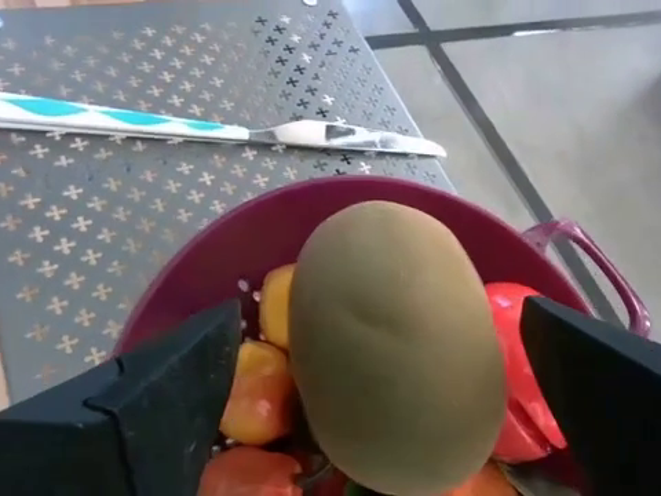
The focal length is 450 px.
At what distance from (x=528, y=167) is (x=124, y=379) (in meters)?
1.820

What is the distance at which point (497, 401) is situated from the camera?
9.3cm

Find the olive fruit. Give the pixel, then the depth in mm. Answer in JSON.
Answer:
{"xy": [387, 336], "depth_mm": 90}

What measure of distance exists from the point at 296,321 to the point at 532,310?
5.5cm

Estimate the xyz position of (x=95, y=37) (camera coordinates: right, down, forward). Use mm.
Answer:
(-119, -107, 231)

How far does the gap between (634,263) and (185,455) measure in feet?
6.199

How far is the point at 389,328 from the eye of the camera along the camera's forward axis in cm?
9.1

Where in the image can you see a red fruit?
[526, 365]

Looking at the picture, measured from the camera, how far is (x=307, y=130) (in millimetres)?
236

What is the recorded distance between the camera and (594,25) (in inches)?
87.80

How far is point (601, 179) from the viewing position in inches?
68.50

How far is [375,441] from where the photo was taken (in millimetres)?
90

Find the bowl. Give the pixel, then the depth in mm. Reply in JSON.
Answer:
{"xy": [232, 244], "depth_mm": 135}

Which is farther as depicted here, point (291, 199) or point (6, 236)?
point (6, 236)

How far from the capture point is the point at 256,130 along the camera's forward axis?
230 millimetres

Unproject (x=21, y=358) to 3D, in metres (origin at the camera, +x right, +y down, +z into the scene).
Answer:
(-0.111, 0.040, 0.165)

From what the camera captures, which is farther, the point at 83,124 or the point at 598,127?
the point at 598,127

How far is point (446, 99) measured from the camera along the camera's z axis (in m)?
1.732
